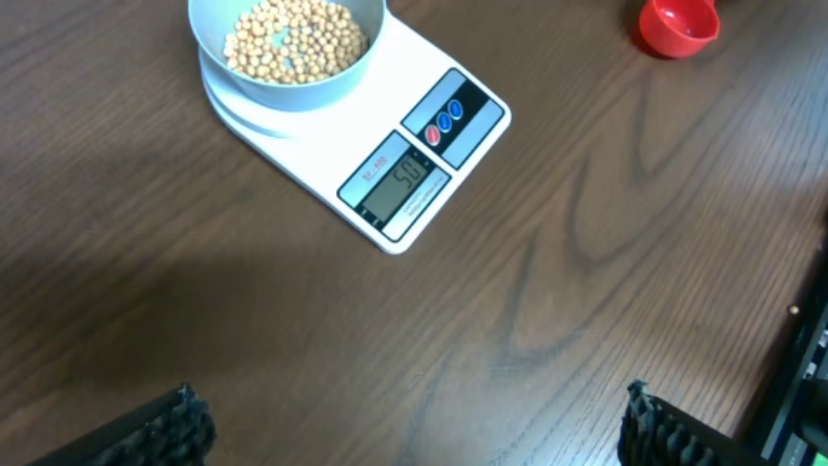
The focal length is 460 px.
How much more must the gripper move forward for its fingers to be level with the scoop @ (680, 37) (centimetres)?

Approximately 35.6 centimetres.

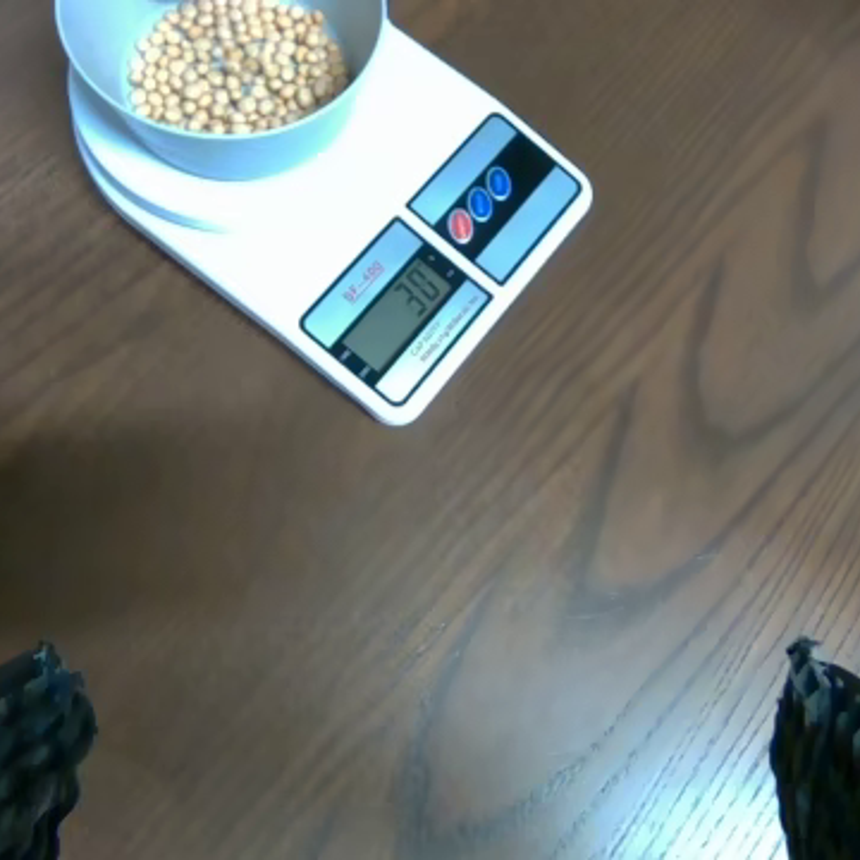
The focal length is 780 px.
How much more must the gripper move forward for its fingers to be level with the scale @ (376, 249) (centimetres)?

Approximately 26.4 centimetres.

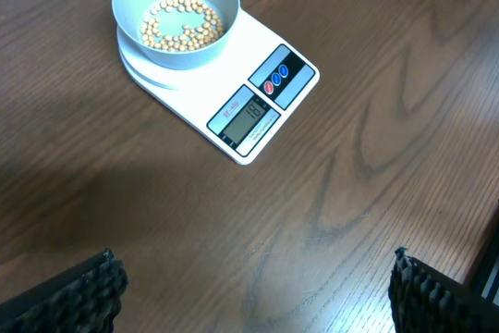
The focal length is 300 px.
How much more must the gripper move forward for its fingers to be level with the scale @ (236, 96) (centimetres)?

Approximately 26.4 centimetres.

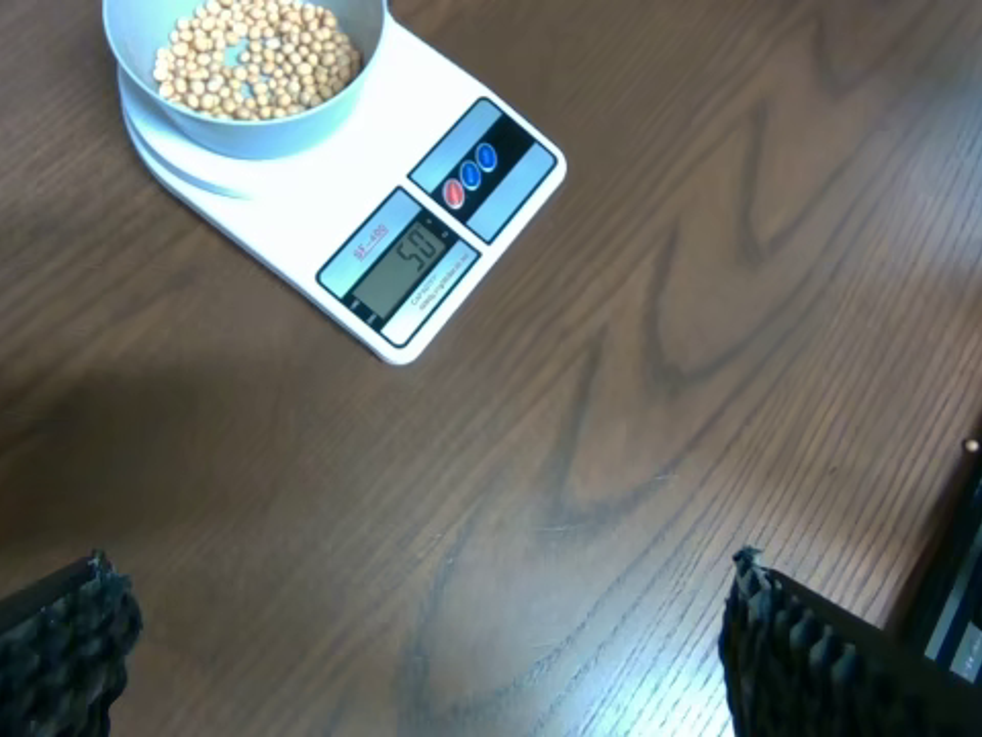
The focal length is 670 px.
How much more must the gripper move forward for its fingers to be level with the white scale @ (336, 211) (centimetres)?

Approximately 26.0 centimetres.

